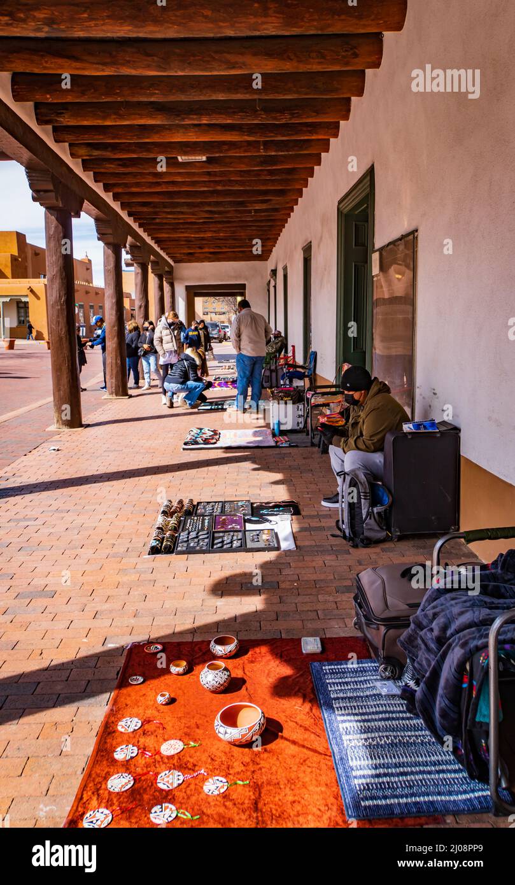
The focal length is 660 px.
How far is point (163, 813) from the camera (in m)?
2.277
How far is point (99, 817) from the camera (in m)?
2.258
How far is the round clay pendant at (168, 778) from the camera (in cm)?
245.1
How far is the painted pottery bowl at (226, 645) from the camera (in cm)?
330.9
